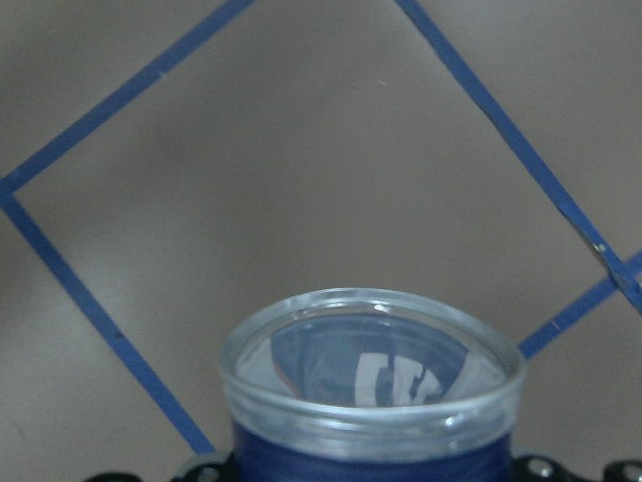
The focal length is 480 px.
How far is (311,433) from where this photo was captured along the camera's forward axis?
136mm

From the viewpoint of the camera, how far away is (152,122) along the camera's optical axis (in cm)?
26.2

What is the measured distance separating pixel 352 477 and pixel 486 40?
0.782 feet

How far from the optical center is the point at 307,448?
13.2cm

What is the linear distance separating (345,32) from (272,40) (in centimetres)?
4.0

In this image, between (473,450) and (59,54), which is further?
(59,54)

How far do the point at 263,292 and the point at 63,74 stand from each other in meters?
0.159

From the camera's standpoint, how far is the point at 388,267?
0.264m

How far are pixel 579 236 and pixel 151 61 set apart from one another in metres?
0.253

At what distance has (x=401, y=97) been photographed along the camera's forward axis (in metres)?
0.265

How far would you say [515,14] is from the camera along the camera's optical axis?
0.877ft

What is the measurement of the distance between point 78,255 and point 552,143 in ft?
0.871

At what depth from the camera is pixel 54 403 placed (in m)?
0.259

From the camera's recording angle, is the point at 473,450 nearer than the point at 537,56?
Yes

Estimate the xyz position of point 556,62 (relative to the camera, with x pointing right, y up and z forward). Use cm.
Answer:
(13.0, 9.9, 26.7)

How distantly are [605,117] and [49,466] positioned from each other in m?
0.359

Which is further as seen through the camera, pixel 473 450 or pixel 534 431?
pixel 534 431

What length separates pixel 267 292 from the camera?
0.861ft

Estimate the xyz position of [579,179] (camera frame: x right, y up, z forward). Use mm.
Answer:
(143, 34, 267)

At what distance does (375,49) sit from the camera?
0.265 meters

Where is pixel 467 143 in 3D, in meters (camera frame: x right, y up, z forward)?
(0.080, 0.053, 0.266)
